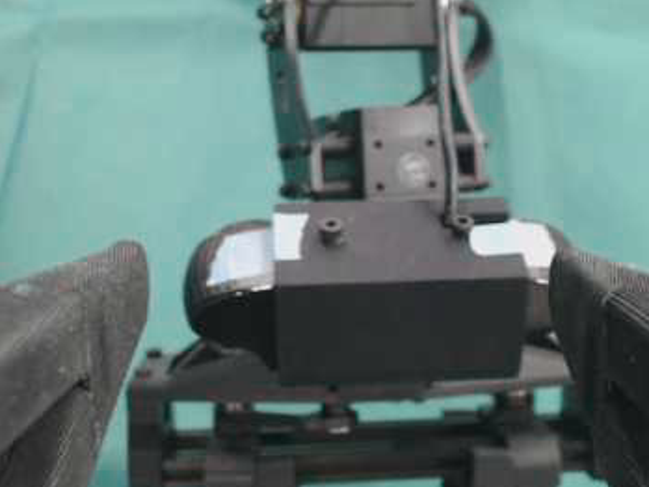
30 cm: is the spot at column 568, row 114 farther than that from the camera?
Yep
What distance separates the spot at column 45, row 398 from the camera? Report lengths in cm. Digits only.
12.3
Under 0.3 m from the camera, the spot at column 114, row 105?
Nope
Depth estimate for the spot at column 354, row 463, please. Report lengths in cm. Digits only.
29.3
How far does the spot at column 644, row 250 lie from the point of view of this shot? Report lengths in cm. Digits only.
53.4
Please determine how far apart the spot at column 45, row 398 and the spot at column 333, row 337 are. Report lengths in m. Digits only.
0.117
